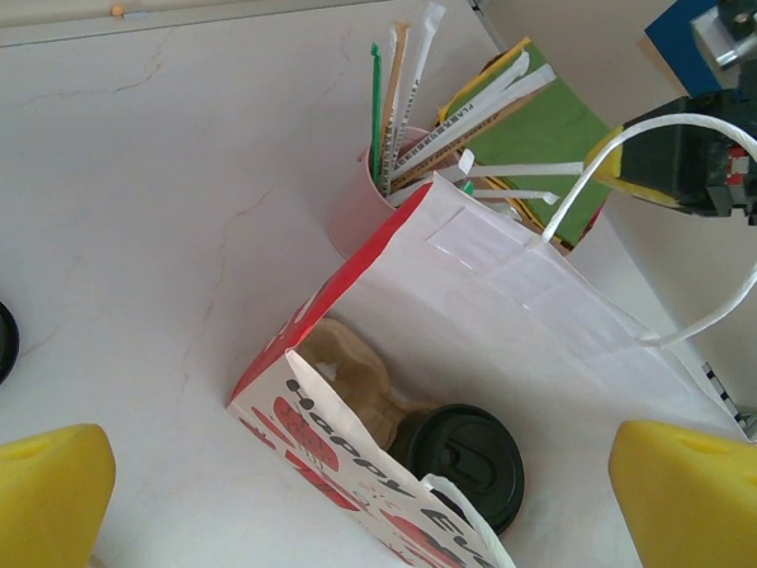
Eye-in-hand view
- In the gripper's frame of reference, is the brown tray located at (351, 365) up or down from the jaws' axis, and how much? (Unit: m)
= 0.19 down
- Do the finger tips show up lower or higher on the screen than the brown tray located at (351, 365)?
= lower
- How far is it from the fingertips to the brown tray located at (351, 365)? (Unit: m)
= 0.34
